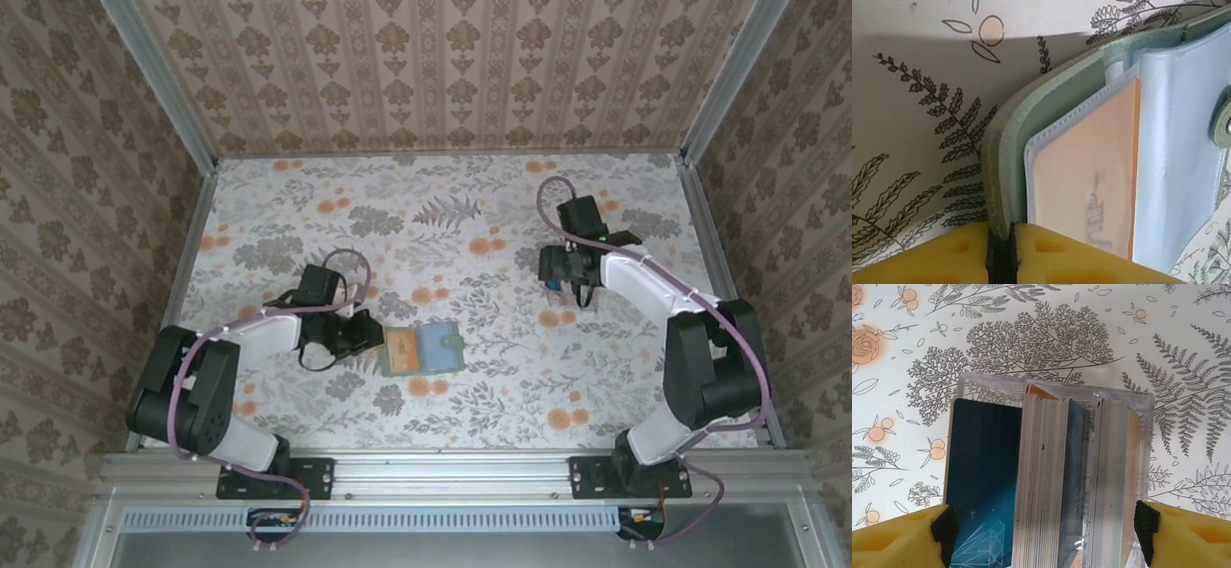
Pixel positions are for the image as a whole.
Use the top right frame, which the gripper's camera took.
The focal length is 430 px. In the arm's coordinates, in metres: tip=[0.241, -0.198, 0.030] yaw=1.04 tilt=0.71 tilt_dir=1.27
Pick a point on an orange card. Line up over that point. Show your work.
Orange card: at (1085, 174)
Where the gripper would land: (955, 208)
Error right in the picture ≈ 0.025 m
Error up in the picture ≈ 0.009 m
Picture right, in the arm's axes = (cos(yaw), sin(yaw)) = (cos(1.04), sin(1.04)) = (0.506, 0.862)
Picture up, in the arm's axes = (-sin(yaw), cos(yaw)) = (-0.862, 0.506)
Move = error right × picture right + error up × picture up = 0.025 × (0.506, 0.862) + 0.009 × (-0.862, 0.506) = (0.005, 0.026) m
Target = tip + move = (0.241, -0.198) + (0.005, 0.026) = (0.246, -0.172) m
Distance to move = √(0.005² + 0.026²) = 0.026 m
Lined up already (within 0.02 m)? 0.026 ≥ 0.02, so no
